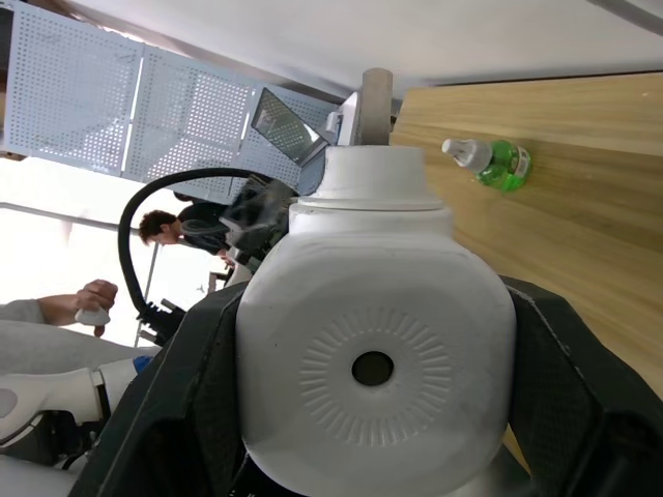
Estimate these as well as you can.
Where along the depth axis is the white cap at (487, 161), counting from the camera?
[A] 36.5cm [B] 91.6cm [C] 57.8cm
[A]
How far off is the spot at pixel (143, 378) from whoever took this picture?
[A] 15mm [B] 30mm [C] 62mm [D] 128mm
[C]
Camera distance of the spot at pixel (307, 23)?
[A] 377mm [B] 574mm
[B]
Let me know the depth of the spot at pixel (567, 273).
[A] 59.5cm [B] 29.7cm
[B]
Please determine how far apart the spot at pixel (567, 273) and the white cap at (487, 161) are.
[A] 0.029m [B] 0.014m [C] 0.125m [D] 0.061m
[C]
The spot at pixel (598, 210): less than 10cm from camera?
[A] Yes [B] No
[B]
